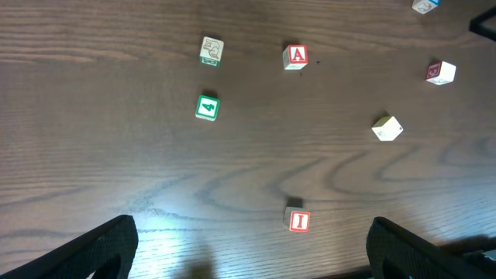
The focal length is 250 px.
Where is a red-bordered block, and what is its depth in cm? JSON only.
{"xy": [300, 216], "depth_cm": 38.5}
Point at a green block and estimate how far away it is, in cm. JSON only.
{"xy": [207, 107], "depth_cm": 36.3}
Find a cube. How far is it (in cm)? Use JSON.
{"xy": [388, 129], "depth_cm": 41.9}
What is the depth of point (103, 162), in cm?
36.3
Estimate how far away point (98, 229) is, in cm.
7.9
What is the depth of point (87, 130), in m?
0.36
